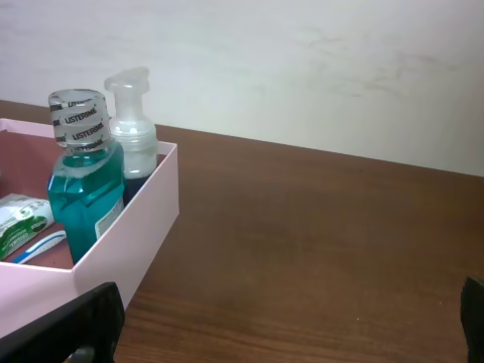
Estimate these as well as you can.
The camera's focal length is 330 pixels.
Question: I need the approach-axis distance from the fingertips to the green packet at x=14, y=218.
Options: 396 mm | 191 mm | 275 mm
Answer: 191 mm

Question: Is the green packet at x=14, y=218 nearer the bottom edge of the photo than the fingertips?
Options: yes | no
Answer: no

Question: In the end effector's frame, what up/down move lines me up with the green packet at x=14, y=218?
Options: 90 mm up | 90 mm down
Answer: 90 mm down

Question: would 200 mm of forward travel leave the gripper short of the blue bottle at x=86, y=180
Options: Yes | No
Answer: No

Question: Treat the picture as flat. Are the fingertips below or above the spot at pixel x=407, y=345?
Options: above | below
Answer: above

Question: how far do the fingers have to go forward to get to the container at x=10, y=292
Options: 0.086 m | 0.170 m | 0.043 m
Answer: 0.086 m

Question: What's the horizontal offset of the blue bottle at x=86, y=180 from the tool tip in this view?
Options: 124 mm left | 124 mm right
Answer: 124 mm left

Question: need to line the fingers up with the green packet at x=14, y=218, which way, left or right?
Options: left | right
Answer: left

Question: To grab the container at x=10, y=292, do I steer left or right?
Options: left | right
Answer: left

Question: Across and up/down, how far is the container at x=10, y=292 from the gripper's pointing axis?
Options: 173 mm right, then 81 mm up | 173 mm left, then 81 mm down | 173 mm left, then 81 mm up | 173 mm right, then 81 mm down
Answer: 173 mm left, then 81 mm down

